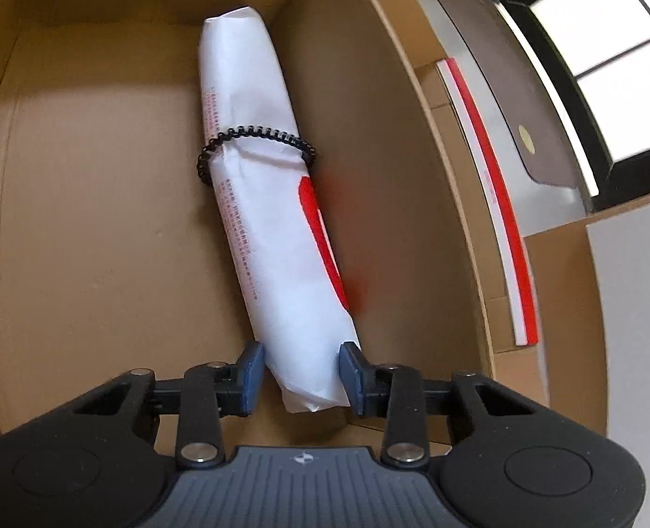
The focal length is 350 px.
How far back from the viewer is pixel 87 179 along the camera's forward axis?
16.3cm

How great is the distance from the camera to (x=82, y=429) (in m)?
0.05

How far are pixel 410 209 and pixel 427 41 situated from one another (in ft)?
0.83

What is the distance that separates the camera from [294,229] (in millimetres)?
168

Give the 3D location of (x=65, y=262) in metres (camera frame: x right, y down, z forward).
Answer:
(-0.135, -0.001, 0.149)

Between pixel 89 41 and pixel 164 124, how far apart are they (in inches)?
3.86

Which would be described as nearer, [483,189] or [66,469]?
[66,469]

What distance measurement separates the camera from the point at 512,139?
47.8 cm

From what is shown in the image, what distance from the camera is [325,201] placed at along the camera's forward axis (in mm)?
207

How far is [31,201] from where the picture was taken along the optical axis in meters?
0.14

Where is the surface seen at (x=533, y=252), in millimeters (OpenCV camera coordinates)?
(271, -16, 402)

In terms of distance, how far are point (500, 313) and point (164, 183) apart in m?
0.28

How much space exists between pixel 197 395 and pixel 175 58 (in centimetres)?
23.7

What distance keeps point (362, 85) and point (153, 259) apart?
0.15 m

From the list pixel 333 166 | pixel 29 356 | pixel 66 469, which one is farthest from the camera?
pixel 333 166

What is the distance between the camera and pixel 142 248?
0.567 feet

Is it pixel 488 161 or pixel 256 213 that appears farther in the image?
pixel 488 161

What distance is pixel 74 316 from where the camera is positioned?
0.478 feet

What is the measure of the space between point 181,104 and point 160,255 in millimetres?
105

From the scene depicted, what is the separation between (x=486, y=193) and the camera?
1.005ft

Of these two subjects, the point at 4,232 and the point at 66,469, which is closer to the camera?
the point at 66,469

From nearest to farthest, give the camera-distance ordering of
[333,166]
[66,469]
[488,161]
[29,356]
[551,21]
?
[66,469]
[29,356]
[333,166]
[488,161]
[551,21]

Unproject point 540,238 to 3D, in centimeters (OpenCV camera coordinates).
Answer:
(27.6, -3.3, 39.3)
